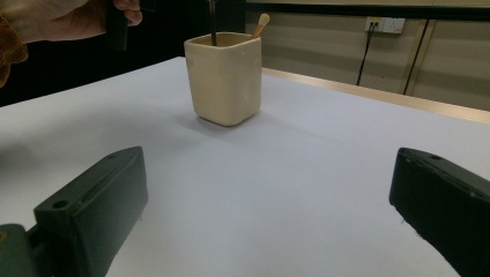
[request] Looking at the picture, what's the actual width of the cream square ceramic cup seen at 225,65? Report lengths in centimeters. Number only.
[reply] 10
